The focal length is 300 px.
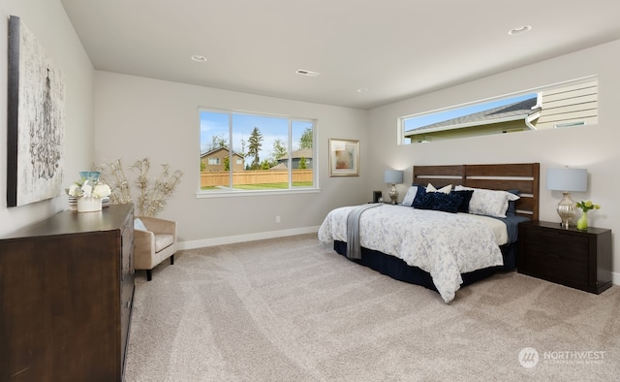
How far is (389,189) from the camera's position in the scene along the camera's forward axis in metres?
6.08

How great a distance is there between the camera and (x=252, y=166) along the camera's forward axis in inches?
213

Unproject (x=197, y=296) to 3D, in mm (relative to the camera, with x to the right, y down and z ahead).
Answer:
(-1128, 1050, 2988)

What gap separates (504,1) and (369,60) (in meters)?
1.52

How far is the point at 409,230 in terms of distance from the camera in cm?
325

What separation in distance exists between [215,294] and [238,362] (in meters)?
1.18

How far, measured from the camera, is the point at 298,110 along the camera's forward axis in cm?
574

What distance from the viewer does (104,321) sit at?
1572 millimetres

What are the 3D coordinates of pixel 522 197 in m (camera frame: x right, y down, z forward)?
(2.83, 0.08, 3.98)

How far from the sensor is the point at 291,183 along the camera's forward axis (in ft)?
19.2

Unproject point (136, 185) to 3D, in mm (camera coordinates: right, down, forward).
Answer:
(-2496, -76, 4293)

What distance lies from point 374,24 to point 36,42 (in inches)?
101

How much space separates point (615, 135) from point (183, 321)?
4.73 m

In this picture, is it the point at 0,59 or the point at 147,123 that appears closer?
the point at 0,59

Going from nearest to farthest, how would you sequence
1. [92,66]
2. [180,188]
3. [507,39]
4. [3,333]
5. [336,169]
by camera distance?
1. [3,333]
2. [507,39]
3. [92,66]
4. [180,188]
5. [336,169]

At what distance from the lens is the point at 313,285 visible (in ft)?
10.7

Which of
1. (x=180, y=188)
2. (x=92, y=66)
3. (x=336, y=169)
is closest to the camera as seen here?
(x=92, y=66)

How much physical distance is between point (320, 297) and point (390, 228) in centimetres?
117

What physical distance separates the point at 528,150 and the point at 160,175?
5.15m

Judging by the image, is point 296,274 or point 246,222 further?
point 246,222

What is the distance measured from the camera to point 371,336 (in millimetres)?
2252

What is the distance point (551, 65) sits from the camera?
3680 mm

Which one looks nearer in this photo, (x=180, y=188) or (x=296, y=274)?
(x=296, y=274)
